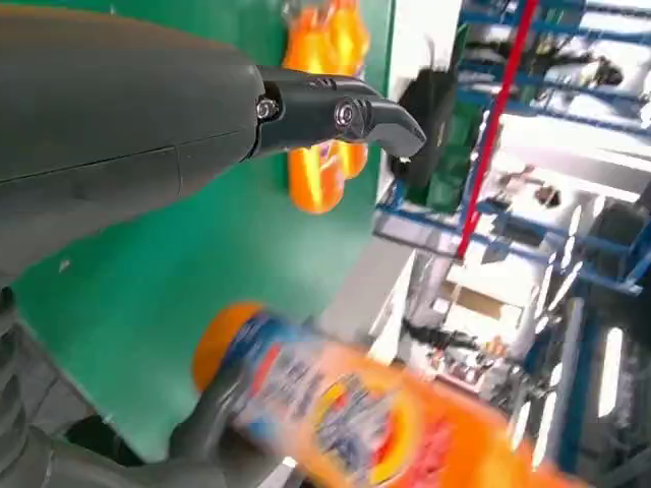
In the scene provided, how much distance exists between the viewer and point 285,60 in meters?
0.531

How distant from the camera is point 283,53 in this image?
1.724 ft

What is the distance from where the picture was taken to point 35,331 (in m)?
0.324

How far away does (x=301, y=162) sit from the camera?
1.934 feet

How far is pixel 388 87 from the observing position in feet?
2.897
